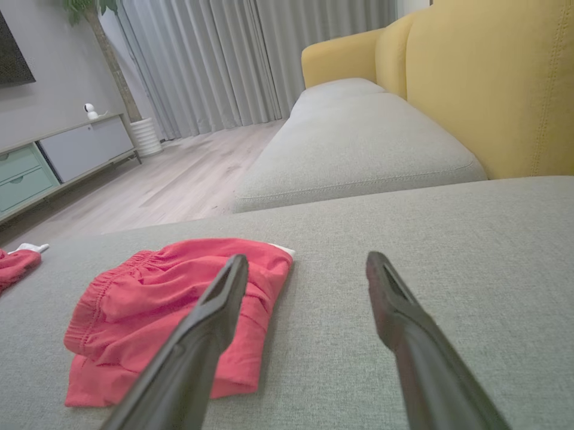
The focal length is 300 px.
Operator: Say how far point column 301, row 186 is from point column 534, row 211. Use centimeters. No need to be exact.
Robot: 41 cm
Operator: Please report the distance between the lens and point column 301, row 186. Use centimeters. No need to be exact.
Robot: 63 cm
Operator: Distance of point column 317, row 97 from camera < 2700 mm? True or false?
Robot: True
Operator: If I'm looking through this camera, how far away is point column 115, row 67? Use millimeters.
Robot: 3140 mm
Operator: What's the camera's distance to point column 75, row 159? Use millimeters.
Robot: 2323 mm
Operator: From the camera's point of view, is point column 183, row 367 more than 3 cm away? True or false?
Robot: True
